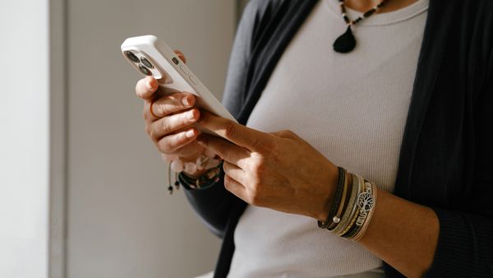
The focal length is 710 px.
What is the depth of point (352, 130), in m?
0.714
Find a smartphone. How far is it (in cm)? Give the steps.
Location: (169, 71)
Endpoints: (125, 39), (237, 122)
Apparent size = √((237 − 125)² + (122 − 39)²) = 139 px
True size ≈ 11.9 cm
Distance = focal length × true size ÷ apparent size = 710 × 11.9 ÷ 139 = 60.8 cm
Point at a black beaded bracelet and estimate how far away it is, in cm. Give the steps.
Location: (335, 199)
Endpoints: (324, 228), (345, 170)
Apparent size = √((345 − 324)² + (228 − 170)²) = 62 px
True size ≈ 5.6 cm
Distance = focal length × true size ÷ apparent size = 710 × 5.6 ÷ 62 = 64.1 cm
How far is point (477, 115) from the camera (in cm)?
68.8
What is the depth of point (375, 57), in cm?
73.7
